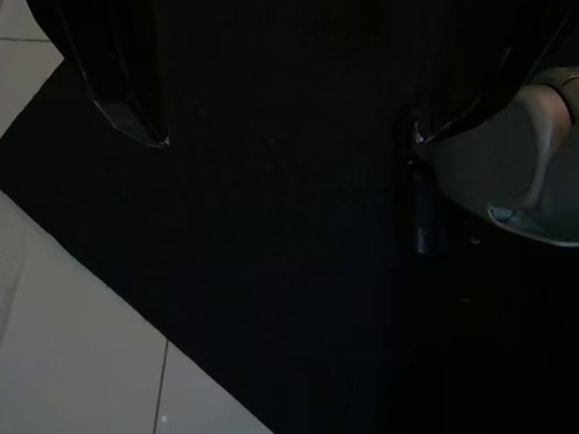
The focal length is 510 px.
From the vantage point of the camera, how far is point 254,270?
0.620m

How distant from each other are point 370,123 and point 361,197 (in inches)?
3.66

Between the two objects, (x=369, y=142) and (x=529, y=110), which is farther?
(x=369, y=142)

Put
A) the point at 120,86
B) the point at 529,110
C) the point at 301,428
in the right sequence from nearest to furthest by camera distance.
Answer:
the point at 120,86
the point at 529,110
the point at 301,428

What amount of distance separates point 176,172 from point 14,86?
25.8cm

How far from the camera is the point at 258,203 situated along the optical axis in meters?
0.627

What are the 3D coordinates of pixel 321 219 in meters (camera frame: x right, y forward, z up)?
(0.039, 0.626, -0.002)

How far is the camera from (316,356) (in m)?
0.619

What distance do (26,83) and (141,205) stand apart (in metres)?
0.235

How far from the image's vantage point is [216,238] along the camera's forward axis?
62.5 centimetres

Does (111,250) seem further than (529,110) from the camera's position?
Yes

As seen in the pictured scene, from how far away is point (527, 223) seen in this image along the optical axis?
0.996ft

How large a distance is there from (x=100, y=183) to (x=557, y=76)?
524 millimetres

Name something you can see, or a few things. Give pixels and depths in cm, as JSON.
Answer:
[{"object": "black floor mat", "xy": [288, 297], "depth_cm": 61.8}]

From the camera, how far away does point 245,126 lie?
0.633 metres

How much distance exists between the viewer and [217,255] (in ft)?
2.044

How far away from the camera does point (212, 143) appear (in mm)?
632

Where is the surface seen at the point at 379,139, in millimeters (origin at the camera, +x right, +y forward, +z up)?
(111, 633, 97)
